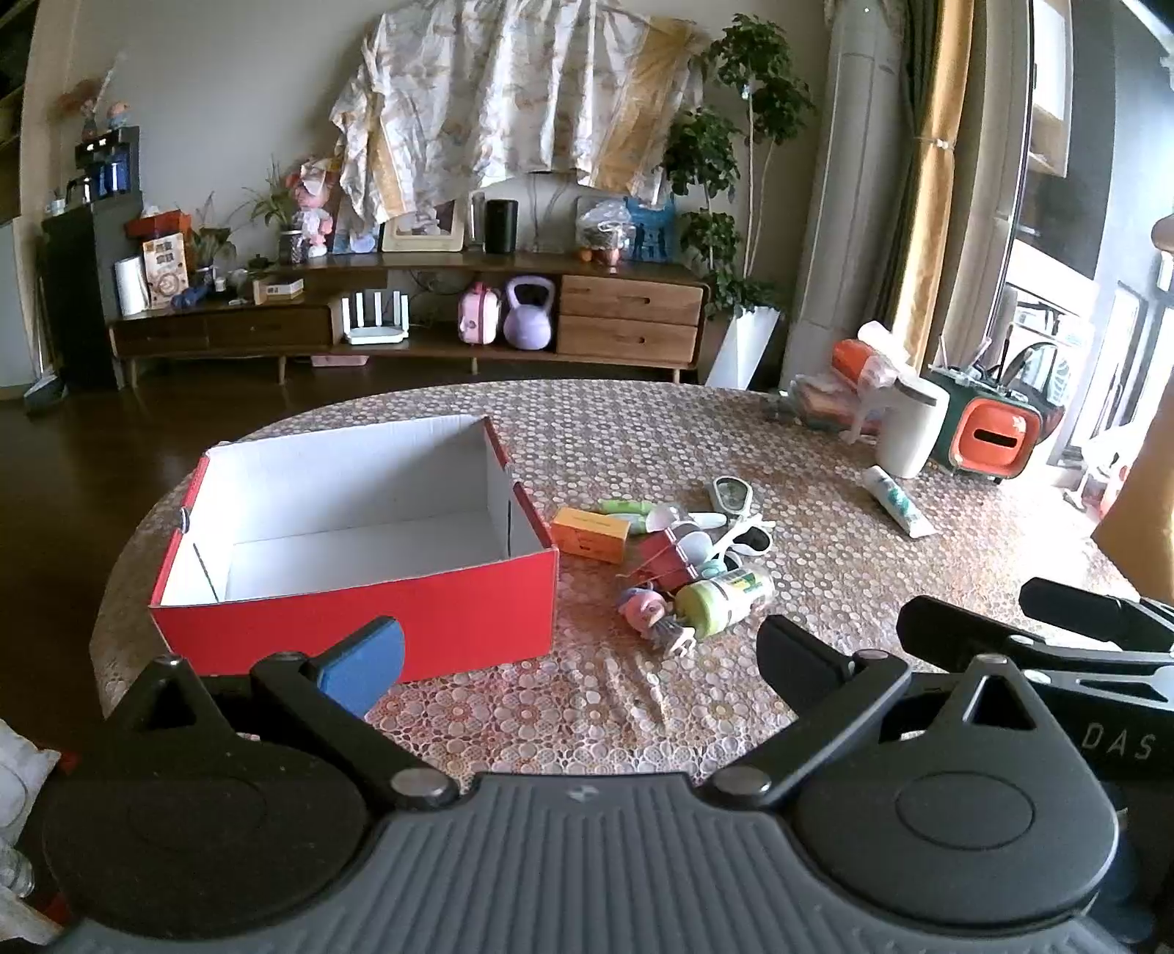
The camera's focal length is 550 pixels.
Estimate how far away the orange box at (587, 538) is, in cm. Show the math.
True size ≈ 4.3 cm
Edge pixels: (583, 557), (593, 512)
Size in the image = √((593 - 583)² + (557 - 512)²) = 46 px
Depth = focal length × true size / size in the image = 550 × 4.3 / 46 = 51.4 cm
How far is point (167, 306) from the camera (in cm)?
175.4
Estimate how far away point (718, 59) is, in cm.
147.7
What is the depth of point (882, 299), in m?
1.63
